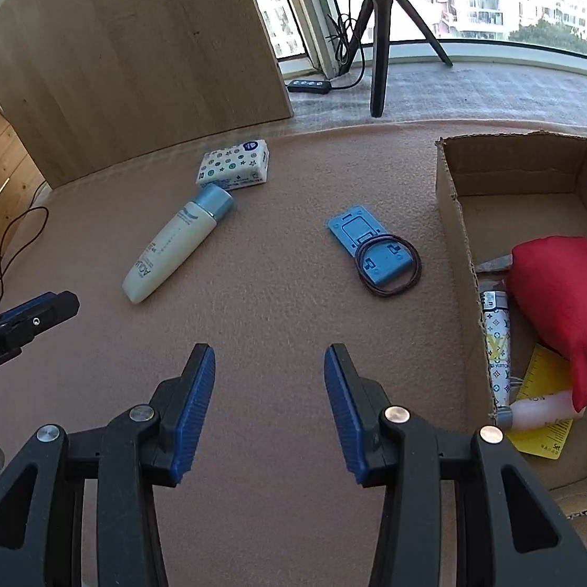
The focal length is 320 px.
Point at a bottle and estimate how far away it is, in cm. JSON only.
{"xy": [180, 237], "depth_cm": 29.7}
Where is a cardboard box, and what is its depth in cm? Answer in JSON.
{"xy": [504, 189], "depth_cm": 21.8}
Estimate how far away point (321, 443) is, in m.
0.186
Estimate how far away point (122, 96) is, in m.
0.399
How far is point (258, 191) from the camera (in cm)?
33.0
